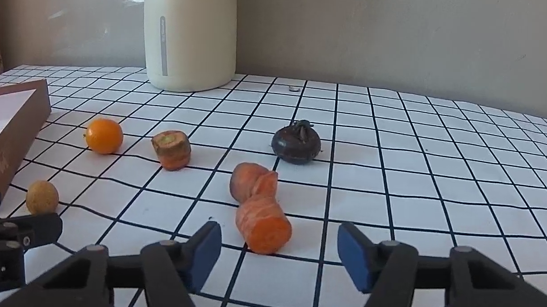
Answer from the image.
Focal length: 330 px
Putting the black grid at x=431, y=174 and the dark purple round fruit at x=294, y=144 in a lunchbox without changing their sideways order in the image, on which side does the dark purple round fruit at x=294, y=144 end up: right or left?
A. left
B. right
A
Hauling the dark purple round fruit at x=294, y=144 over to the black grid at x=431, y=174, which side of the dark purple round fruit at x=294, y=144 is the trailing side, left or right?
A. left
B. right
A
